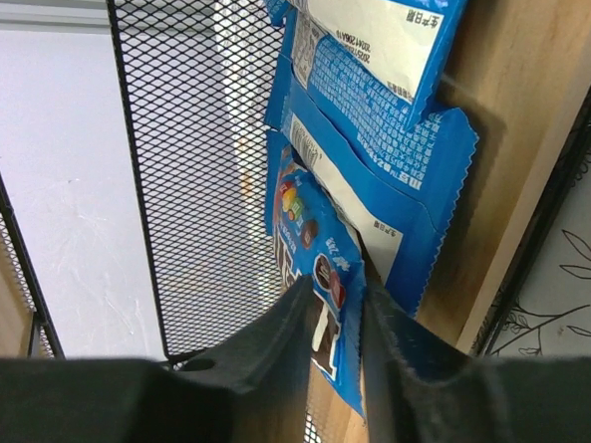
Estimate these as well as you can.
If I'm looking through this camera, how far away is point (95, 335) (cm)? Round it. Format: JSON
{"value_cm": 43}
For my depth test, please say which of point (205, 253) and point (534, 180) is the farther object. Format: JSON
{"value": "point (205, 253)"}
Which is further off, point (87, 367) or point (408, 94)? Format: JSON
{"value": "point (408, 94)"}
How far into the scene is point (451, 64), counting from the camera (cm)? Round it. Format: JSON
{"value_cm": 11}
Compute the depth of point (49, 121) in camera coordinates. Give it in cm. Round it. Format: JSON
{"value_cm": 45}
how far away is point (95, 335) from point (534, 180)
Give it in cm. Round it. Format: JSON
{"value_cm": 44}
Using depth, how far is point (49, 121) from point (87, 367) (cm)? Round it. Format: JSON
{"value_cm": 48}
